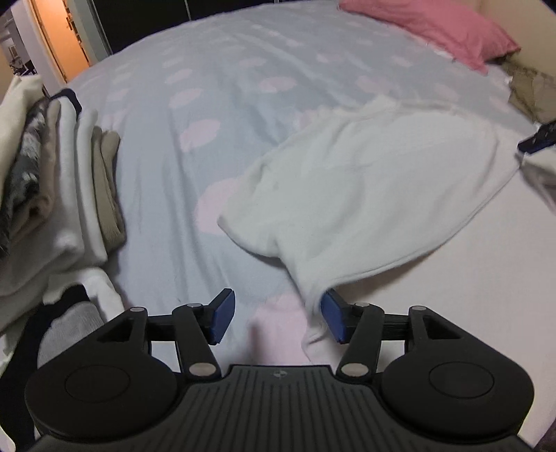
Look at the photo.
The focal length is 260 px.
What's the camera's distance to pixel (x=398, y=257)? In centimeters, please. 21.7cm.
i need the depth for pixel (x=223, y=269)
In centimeters, please. 23.7cm.
What's the range from the camera to pixel (x=467, y=67)? In centimeters, please. 50.1cm.
Report the depth value at pixel (x=196, y=247). In centimeters, please. 25.0cm.
Quick one: how much further out is pixel (x=365, y=50) than pixel (x=236, y=220)? In centimeters, please. 26.1cm.
